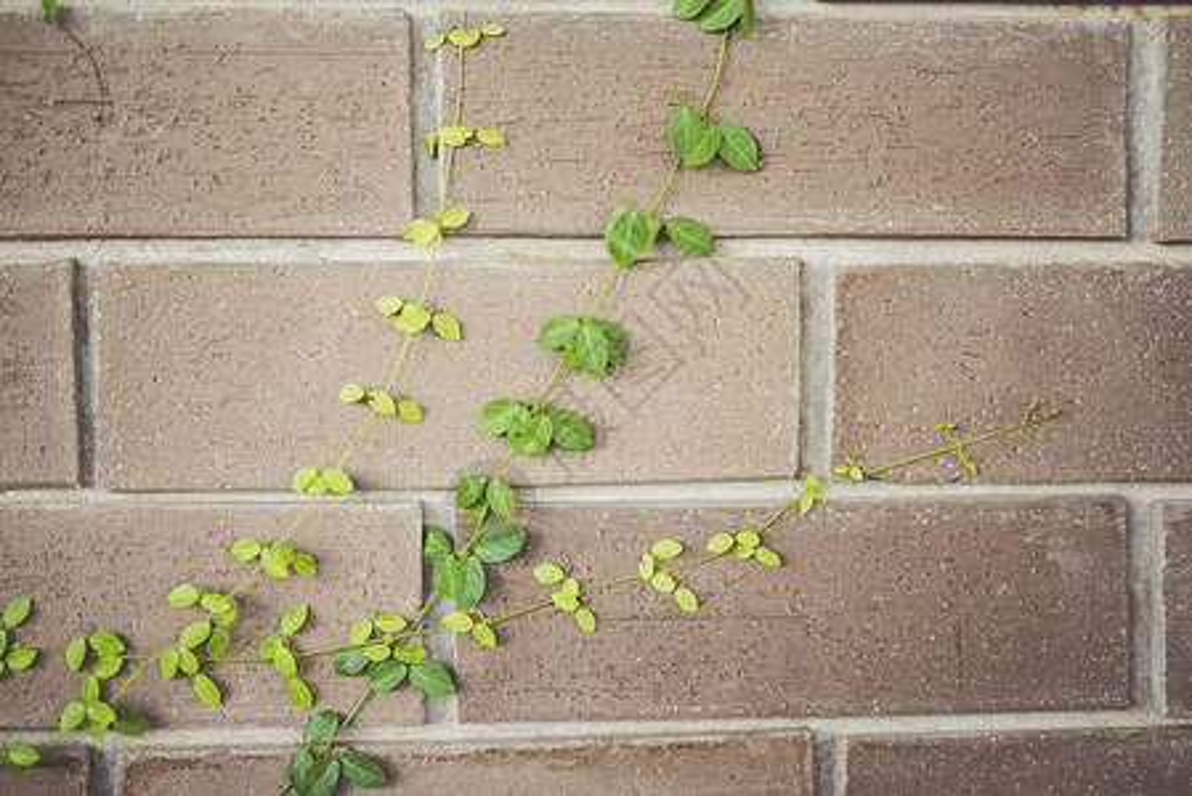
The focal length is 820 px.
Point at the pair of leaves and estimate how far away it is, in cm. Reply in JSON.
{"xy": [710, 141], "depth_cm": 23.3}
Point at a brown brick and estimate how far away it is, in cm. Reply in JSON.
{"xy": [327, 335], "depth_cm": 23.9}
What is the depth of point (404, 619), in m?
0.246
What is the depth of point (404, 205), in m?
0.237
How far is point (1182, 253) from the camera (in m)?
0.247
